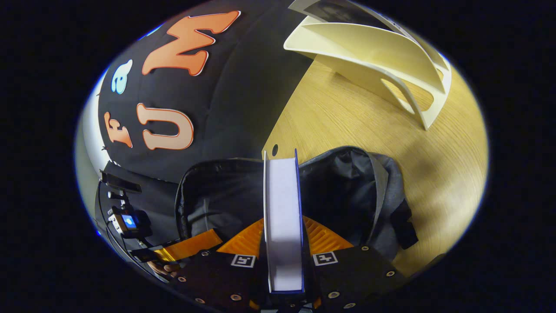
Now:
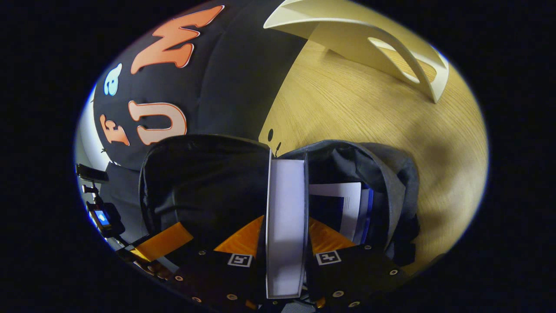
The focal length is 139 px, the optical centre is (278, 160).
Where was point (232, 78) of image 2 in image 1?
[242, 92]
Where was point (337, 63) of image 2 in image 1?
[344, 88]
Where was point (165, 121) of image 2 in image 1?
[172, 128]
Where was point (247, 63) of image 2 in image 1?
[258, 79]
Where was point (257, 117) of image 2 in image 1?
[262, 131]
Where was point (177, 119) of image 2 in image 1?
[185, 127]
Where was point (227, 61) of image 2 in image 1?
[240, 75]
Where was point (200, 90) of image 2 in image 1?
[210, 101]
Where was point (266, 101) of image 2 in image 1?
[272, 117]
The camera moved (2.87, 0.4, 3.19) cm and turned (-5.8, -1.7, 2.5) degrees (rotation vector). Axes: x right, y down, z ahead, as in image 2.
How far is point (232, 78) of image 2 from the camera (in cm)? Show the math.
Match in image 1: (242, 92)
Lens distortion: too large to triangulate
Depth by eye ≈ 38.1 cm
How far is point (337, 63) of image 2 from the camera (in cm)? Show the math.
Match in image 1: (344, 88)
Lens distortion: too large to triangulate
Depth by eye ≈ 19.8 cm
